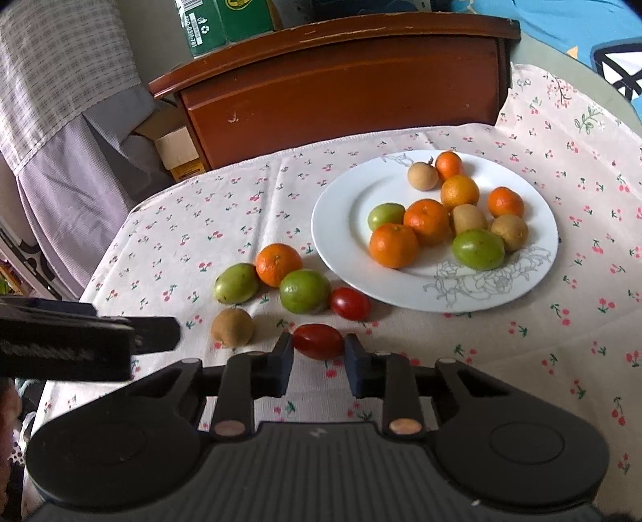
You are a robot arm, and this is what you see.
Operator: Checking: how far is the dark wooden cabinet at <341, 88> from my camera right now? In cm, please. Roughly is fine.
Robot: approx. 32 centimeters
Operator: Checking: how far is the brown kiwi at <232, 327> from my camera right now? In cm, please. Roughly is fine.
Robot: approx. 18 centimeters
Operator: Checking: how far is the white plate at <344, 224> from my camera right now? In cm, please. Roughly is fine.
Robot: approx. 24 centimeters
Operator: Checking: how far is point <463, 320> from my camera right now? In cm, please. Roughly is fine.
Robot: approx. 16 centimeters
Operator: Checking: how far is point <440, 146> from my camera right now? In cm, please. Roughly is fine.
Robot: approx. 31 centimeters
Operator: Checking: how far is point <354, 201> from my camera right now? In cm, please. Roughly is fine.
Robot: approx. 26 centimeters
